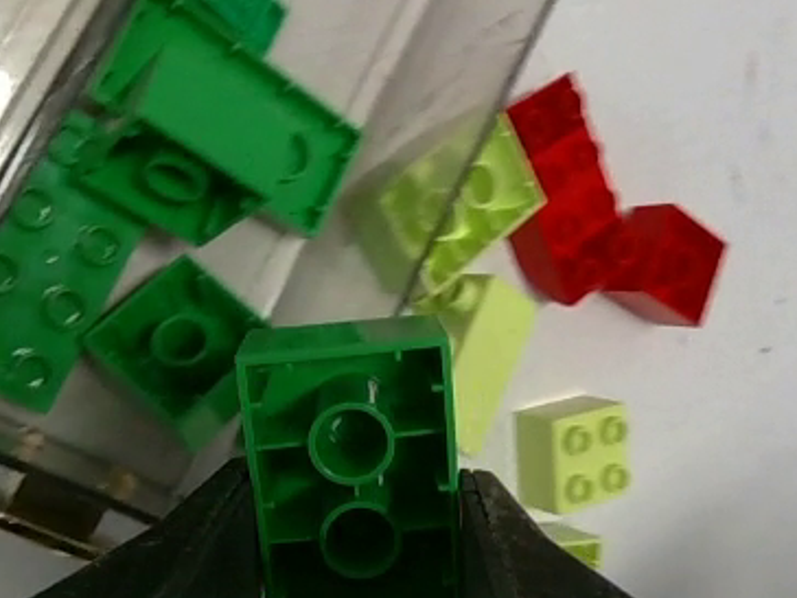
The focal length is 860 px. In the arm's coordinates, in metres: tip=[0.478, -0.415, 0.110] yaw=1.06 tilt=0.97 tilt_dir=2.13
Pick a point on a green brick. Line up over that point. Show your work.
Green brick: pixel (171, 338)
Going straight down, the gripper lands at: (364, 485)
Error right in the image ≈ -0.011 m
Error up in the image ≈ 0.025 m
Image right, in the arm's axes = (cos(yaw), sin(yaw)) = (cos(1.06), sin(1.06)) = (0.489, 0.872)
Image up, in the arm's axes = (-sin(yaw), cos(yaw)) = (-0.872, 0.489)
Move = error right · image right + error up · image up = -0.011 · (0.489, 0.872) + 0.025 · (-0.872, 0.489) = (-0.027, 0.003) m
Goal = tip + move = (0.478, -0.415) + (-0.027, 0.003) = (0.451, -0.412) m
Length of the move = √((-0.027)² + 0.003²) = 0.027 m
Already lined up (within 0.02 m)? 0.027 ≥ 0.02, so no
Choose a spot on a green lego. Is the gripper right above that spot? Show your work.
Green lego: pixel (347, 401)
Going straight down, the gripper lands at: (364, 485)
Error right in the image ≈ -0.012 m
Error up in the image ≈ 0.016 m
Image right, in the arm's axes = (cos(yaw), sin(yaw)) = (cos(1.06), sin(1.06)) = (0.489, 0.872)
Image up, in the arm's axes = (-sin(yaw), cos(yaw)) = (-0.872, 0.489)
Move = error right · image right + error up · image up = -0.012 · (0.489, 0.872) + 0.016 · (-0.872, 0.489) = (-0.020, -0.003) m
Goal = tip + move = (0.478, -0.415) + (-0.020, -0.003) = (0.458, -0.418) m
Length of the move = √((-0.020)² + (-0.003)²) = 0.02022 m
Lined up (within 0.02 m)? 0.02022 ≥ 0.02, so no
